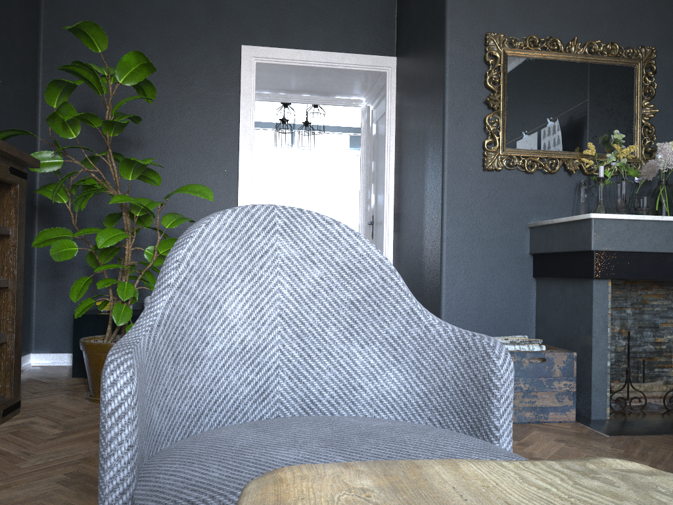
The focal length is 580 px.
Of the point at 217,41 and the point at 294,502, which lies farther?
the point at 217,41

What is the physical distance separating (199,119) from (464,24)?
194cm

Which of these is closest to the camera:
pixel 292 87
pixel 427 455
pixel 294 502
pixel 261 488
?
pixel 294 502

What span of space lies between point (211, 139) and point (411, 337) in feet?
11.1

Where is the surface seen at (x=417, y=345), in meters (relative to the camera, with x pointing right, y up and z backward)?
(0.15, -0.16, -1.09)

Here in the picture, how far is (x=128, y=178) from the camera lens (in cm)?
303

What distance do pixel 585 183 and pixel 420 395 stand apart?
2.62 metres

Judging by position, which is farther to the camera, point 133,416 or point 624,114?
point 624,114

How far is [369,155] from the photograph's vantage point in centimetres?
524

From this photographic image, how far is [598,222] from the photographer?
2.71 m

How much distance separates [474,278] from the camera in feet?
10.7

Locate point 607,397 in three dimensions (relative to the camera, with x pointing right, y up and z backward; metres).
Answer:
(1.29, -0.64, -2.77)

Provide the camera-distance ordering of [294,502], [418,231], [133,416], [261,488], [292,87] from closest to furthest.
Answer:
1. [294,502]
2. [261,488]
3. [133,416]
4. [418,231]
5. [292,87]

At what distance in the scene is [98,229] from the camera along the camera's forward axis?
3048 mm

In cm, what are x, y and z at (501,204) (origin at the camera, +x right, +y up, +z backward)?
(93, 32, -328)

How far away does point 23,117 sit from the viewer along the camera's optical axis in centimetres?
374

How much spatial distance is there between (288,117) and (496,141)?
3.95 metres

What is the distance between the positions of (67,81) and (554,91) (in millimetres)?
2610

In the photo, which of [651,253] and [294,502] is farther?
[651,253]

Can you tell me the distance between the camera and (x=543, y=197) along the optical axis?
3.31m

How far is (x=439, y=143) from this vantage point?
3.30 metres

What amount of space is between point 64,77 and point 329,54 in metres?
1.86

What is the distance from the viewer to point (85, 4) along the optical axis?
13.2 feet
